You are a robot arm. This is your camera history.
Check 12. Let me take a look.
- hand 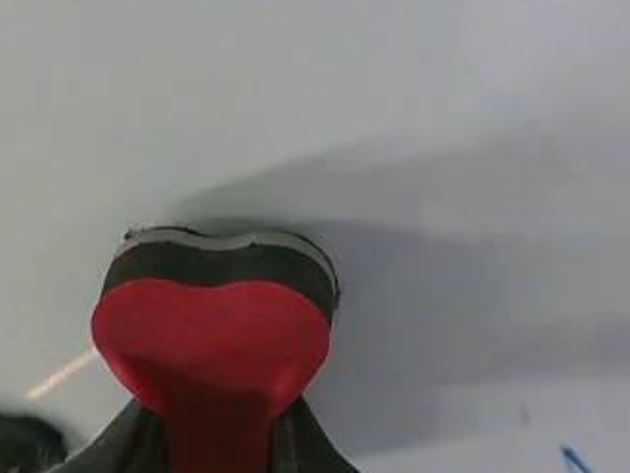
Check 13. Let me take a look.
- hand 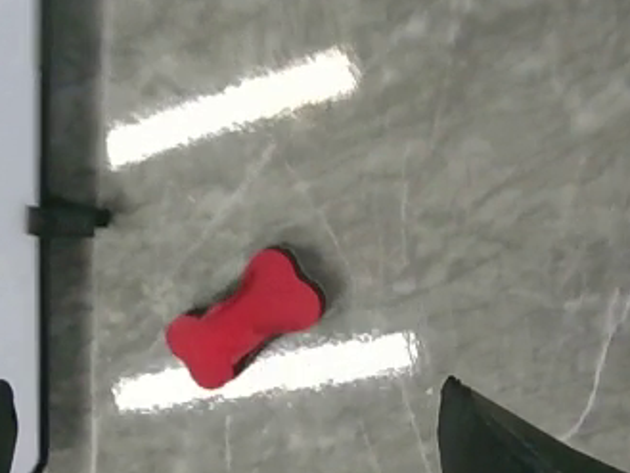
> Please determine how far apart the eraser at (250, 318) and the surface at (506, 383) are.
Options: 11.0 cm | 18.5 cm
11.0 cm
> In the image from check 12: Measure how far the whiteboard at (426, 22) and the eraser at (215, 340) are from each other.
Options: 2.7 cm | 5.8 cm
5.8 cm
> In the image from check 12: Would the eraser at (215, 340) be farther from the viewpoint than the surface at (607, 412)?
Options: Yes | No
No
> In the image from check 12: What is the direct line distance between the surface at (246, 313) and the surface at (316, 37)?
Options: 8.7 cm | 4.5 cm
4.5 cm
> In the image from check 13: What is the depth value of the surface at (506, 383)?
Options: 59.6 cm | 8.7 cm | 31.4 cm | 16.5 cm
31.4 cm
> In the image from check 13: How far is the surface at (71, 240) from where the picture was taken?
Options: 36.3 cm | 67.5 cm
36.3 cm
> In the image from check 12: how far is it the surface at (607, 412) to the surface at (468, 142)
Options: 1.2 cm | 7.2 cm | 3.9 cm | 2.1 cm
7.2 cm
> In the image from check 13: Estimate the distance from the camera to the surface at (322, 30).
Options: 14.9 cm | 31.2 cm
31.2 cm
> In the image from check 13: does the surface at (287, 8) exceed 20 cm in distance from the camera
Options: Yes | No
Yes
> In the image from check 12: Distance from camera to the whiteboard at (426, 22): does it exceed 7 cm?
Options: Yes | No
Yes
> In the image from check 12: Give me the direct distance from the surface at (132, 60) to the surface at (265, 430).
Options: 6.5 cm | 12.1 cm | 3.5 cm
6.5 cm
